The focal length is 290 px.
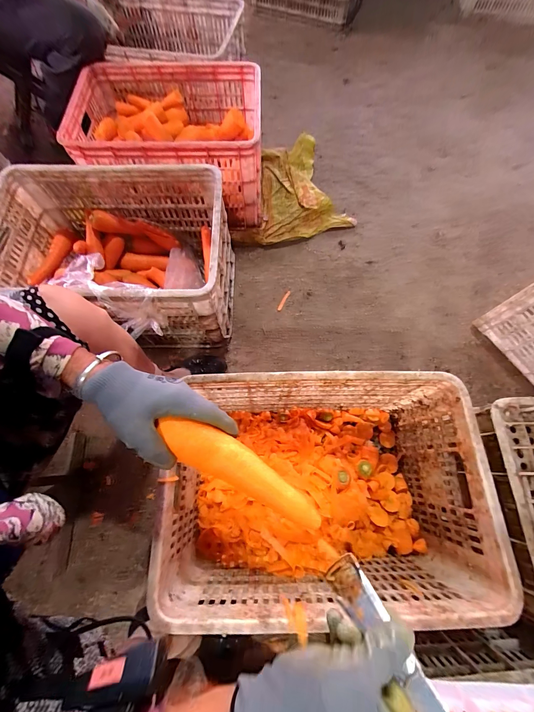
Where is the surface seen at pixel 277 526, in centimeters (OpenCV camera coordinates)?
(1.9, 31.9, 53.6)

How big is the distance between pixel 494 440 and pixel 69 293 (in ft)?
2.298

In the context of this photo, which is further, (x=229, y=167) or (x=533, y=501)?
(x=229, y=167)

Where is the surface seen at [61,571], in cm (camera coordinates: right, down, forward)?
(-45.5, 47.7, 63.6)

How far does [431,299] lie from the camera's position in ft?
2.853

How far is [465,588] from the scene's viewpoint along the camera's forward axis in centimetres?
45.2

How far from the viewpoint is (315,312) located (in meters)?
0.848

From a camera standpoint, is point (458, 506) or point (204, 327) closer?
point (458, 506)

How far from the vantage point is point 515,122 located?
1.109 m

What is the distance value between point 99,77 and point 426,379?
1.153 meters

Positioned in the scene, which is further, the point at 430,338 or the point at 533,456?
the point at 430,338

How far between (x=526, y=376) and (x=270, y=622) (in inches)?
32.49

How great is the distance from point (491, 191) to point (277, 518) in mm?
1229

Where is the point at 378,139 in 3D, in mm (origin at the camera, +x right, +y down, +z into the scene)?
(420, -820, 1085)

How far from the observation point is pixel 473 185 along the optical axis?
998 mm

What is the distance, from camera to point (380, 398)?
0.632 m

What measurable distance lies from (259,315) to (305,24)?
64.52 inches

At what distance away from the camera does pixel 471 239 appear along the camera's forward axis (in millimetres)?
933

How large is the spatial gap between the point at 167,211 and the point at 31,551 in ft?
2.874

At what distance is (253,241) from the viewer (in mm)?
922

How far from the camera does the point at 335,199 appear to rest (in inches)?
39.45

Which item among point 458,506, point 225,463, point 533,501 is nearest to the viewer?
point 225,463

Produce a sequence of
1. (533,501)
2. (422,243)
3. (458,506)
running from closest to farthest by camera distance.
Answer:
1. (533,501)
2. (458,506)
3. (422,243)
